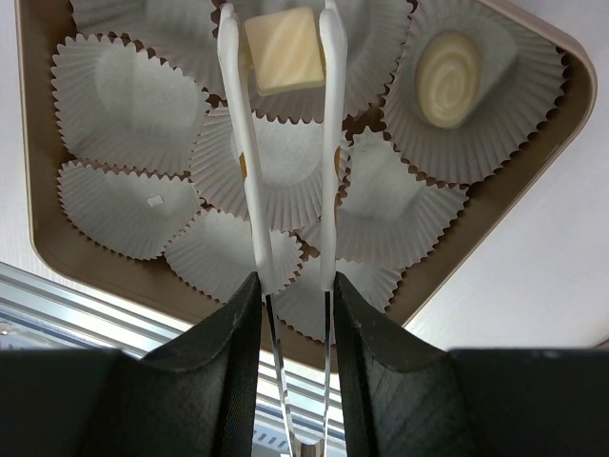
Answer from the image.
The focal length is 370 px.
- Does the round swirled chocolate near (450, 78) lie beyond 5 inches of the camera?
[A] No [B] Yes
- B
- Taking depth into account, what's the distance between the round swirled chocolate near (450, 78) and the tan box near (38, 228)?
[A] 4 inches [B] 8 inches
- B
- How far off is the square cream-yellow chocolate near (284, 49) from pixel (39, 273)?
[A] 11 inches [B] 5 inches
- A
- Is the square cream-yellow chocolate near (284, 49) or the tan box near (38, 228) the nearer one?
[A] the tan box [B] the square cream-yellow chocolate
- B
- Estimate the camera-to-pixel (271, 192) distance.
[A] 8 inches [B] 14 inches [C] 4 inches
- A
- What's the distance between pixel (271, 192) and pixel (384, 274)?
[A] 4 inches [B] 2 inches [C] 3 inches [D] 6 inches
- C
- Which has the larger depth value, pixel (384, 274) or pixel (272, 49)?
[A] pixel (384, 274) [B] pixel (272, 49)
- A
